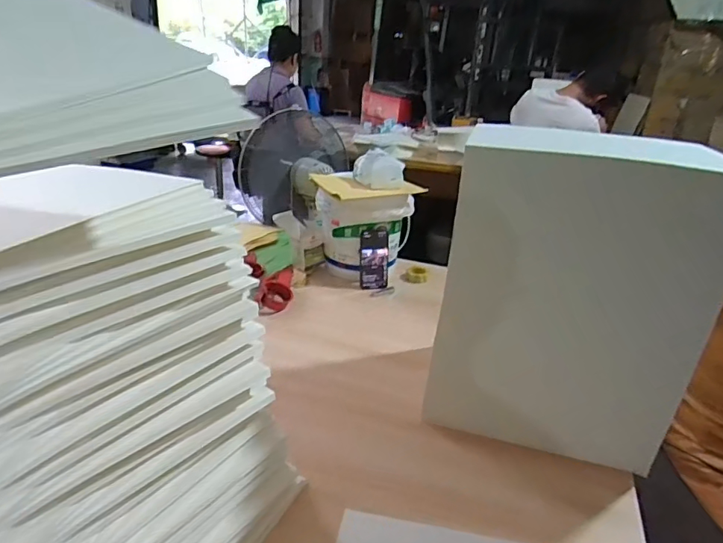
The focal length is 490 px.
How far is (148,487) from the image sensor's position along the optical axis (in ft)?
1.684

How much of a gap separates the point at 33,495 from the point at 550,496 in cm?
66.5

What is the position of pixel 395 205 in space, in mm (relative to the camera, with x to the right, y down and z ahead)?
(88, -171, 1262)

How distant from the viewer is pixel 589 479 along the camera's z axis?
0.787 m

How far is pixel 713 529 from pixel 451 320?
5.935 feet

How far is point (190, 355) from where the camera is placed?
21.02 inches

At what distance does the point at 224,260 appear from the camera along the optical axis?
524mm

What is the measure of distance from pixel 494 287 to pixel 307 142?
2.145 m

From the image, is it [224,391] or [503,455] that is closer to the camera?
[224,391]

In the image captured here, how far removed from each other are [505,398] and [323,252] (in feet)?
2.395

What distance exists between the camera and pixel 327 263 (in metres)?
1.395

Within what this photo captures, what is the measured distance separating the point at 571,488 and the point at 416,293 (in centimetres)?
62.9

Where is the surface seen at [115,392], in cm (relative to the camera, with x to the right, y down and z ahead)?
(-23.0, 11.3, 46.8)

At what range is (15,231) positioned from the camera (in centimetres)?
40.9

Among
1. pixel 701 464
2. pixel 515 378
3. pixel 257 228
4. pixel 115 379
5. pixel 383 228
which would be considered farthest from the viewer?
pixel 701 464

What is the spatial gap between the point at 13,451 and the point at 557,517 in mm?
680

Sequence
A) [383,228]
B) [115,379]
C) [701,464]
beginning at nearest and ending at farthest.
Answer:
1. [115,379]
2. [383,228]
3. [701,464]

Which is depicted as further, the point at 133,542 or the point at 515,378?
the point at 515,378

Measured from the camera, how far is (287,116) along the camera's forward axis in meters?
2.471

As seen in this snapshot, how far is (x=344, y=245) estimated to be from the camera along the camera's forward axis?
4.294 feet

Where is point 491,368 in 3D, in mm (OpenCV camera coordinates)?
(212, 158, 797)

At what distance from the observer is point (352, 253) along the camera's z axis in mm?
1305

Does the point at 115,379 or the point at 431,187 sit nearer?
the point at 115,379
